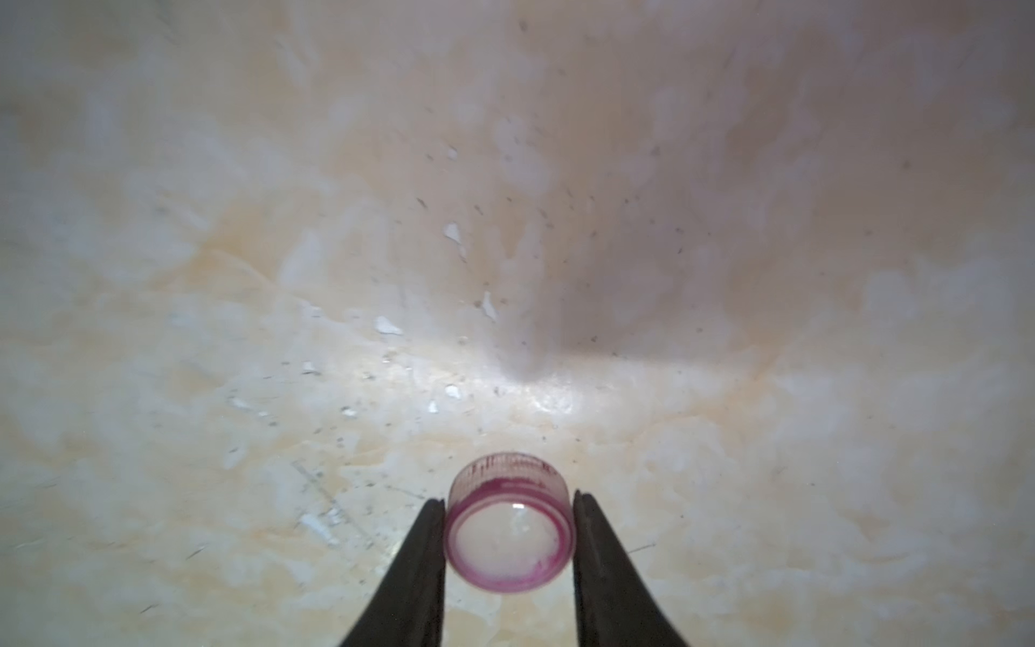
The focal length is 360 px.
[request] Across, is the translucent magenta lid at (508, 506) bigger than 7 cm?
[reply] no
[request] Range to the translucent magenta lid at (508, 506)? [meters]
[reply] roughly 0.084 m
